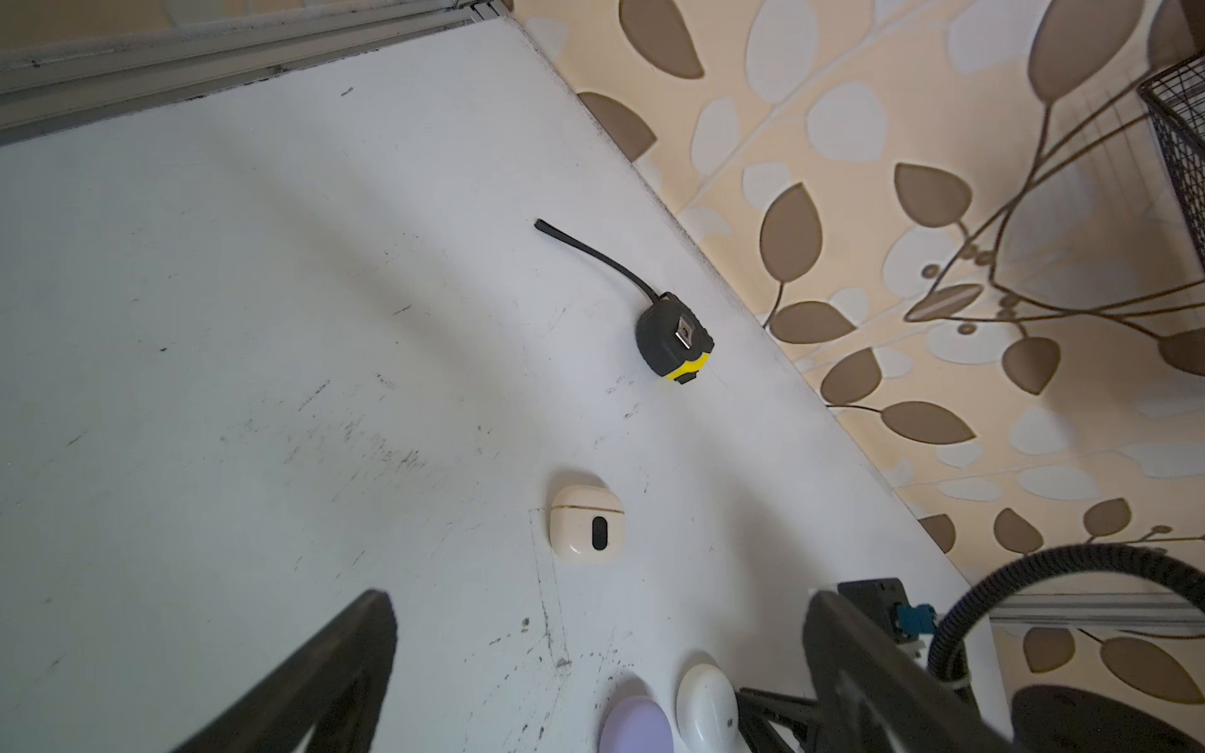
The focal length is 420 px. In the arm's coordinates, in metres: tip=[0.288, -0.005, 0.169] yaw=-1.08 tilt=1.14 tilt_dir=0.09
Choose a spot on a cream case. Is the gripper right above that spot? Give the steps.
Cream case: pixel (587, 524)
Going straight down, the gripper lands at: (390, 624)
Offset right in the image ≈ 0.098 m
Offset up in the image ≈ 0.051 m
Image right, in the arm's axes = (cos(yaw), sin(yaw)) = (cos(-1.08), sin(-1.08)) = (0.471, -0.882)
Image up, in the arm's axes = (-sin(yaw), cos(yaw)) = (0.882, 0.471)
Move = offset right × image right + offset up × image up = 0.098 × (0.471, -0.882) + 0.051 × (0.882, 0.471) = (0.091, -0.062) m
New position = tip + move = (0.288, -0.005) + (0.091, -0.062) = (0.379, -0.067) m
Length of the move = √(0.091² + (-0.062)²) = 0.110 m
Lined up (within 0.02 m)? 0.110 ≥ 0.02, so no
